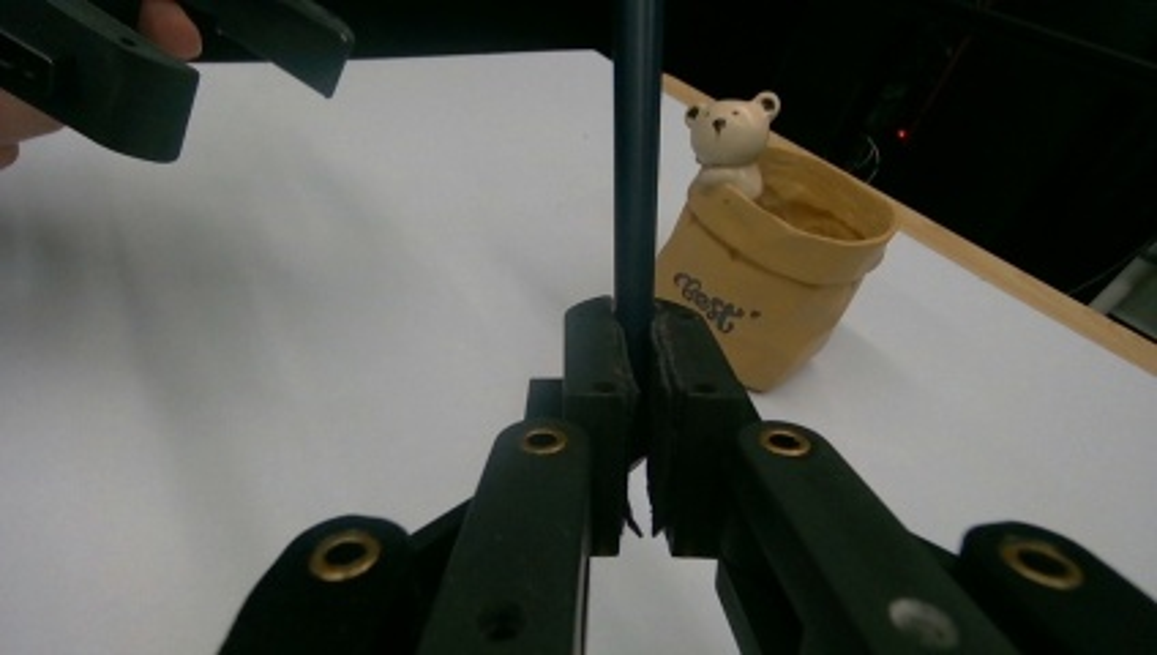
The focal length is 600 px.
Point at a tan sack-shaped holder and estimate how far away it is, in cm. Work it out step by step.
Pixel: (765, 266)
Endpoints: (685, 206), (842, 310)
Size in pixels = √((842 - 685)² + (310 - 206)²) = 188 px
Physical size ≈ 7.2 cm
Distance = focal length · physical size / size in pixels = 600 · 7.2 / 188 = 23.0 cm
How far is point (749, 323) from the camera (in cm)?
22.8
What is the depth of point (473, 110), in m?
0.42
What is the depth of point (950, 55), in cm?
164.2
